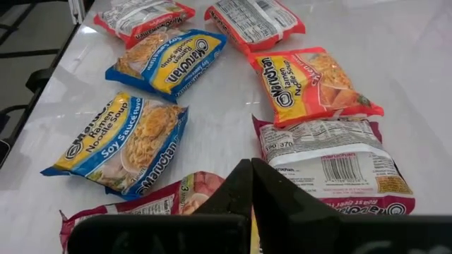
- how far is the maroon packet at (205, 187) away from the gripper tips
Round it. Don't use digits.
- eight centimetres
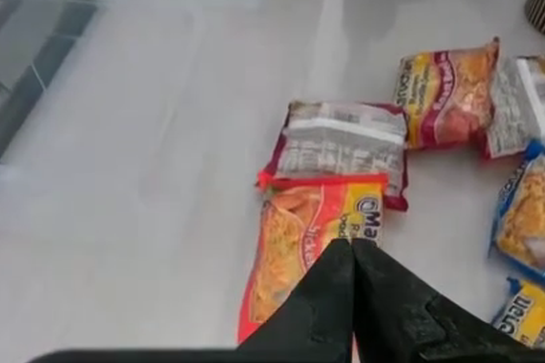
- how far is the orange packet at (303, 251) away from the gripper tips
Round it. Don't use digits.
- twenty-six centimetres
